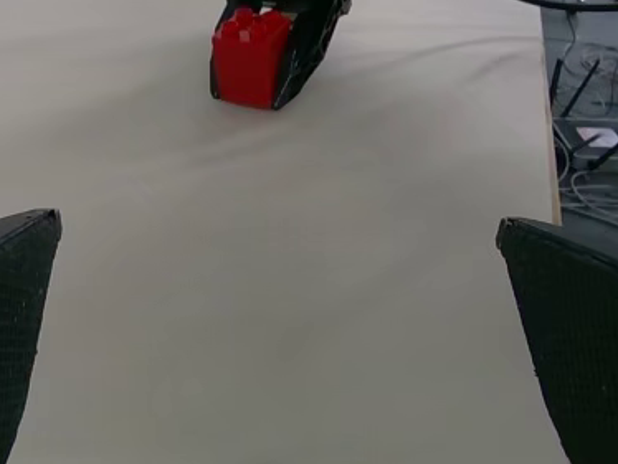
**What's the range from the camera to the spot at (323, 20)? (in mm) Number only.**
366

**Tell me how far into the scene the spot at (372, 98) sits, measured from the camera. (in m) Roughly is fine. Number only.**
0.39

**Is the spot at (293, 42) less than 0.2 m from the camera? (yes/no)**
No

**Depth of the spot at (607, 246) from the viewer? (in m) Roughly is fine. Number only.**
0.08

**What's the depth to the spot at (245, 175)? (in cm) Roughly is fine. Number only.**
31

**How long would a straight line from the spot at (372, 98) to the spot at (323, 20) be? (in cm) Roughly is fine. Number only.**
5

